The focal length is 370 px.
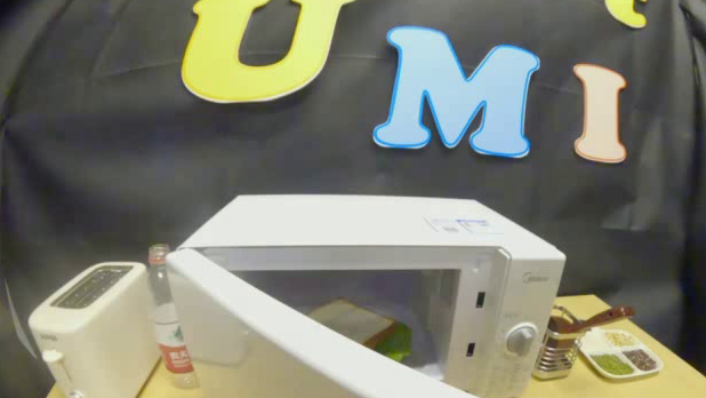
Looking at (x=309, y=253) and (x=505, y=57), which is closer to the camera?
(x=309, y=253)

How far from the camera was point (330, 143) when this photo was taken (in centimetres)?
73.0

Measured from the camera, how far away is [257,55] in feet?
2.254

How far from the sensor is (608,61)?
769mm

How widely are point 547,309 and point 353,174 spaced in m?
0.478

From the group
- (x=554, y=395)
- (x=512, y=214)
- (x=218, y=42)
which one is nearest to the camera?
(x=554, y=395)

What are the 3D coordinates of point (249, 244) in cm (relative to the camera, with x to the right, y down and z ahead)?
(-10.6, 4.6, 35.8)

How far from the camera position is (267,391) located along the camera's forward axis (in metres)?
0.215

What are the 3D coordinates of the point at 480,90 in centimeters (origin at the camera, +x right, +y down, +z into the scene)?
(26.5, -28.7, 76.0)

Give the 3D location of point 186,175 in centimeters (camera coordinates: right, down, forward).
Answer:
(-32.9, -6.7, 66.9)

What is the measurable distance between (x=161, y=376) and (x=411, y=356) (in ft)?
1.384

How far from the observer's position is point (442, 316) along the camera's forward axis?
1.501ft

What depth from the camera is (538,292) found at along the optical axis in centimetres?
37.4

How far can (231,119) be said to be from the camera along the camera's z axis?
68.1cm

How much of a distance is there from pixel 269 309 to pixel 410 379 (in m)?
0.107

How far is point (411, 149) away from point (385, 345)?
0.449 meters

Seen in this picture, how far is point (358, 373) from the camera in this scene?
15.8 cm

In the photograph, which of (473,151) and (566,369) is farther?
(473,151)

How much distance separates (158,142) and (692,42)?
1568 millimetres

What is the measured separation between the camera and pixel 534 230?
80.1 centimetres

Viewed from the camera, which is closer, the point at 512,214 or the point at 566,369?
the point at 566,369

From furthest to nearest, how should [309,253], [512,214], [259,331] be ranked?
[512,214], [309,253], [259,331]

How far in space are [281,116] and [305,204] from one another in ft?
0.835
